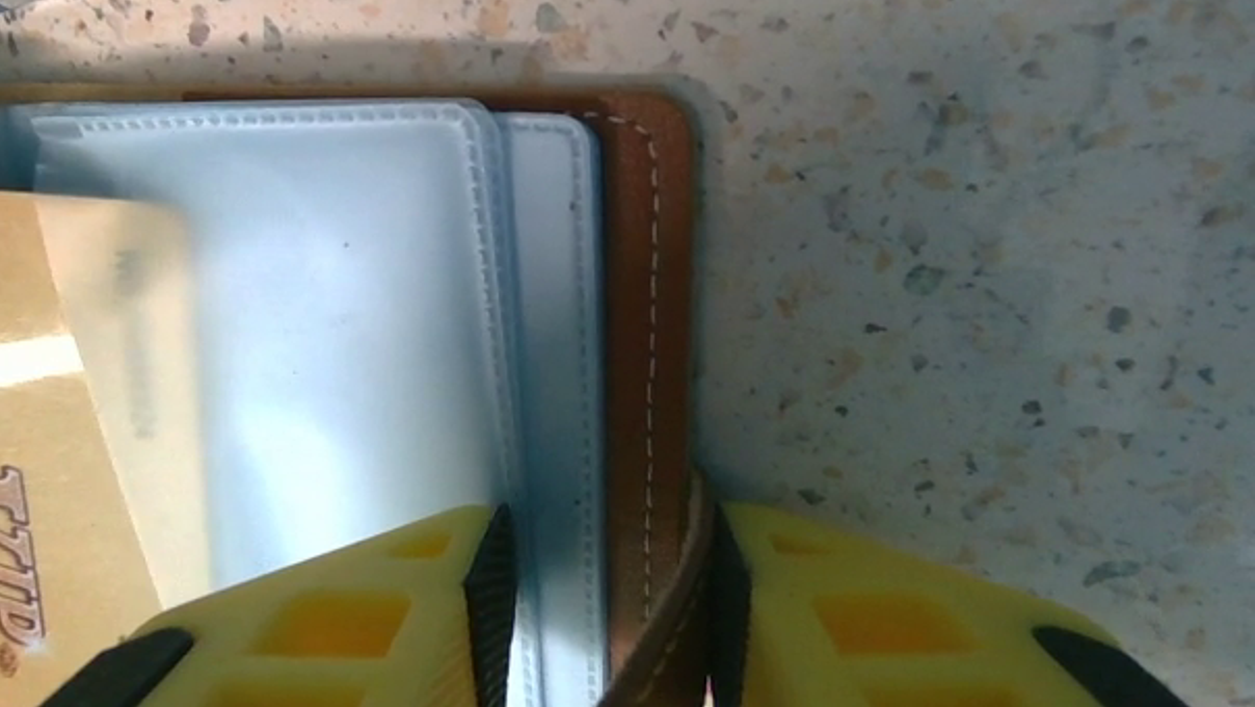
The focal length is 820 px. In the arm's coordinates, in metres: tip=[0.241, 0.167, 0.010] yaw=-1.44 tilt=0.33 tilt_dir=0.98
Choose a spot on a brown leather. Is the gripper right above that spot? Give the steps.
Brown leather: pixel (653, 358)
Where the gripper would land: (605, 543)
Offset right in the image ≈ 0.005 m
Offset up in the image ≈ 0.023 m
Image right, in the arm's axes = (cos(yaw), sin(yaw)) = (cos(-1.44), sin(-1.44)) = (0.130, -0.991)
Image up, in the arm's axes = (-sin(yaw), cos(yaw)) = (0.991, 0.130)
Move = offset right * image right + offset up * image up = 0.005 * (0.130, -0.991) + 0.023 * (0.991, 0.130) = (0.023, -0.002) m
New position = tip + move = (0.241, 0.167) + (0.023, -0.002) = (0.264, 0.165) m
Length of the move = sqrt(0.023^2 + (-0.002)^2) = 0.023 m
Lined up (within 0.02 m)? 0.023 >= 0.02, so no
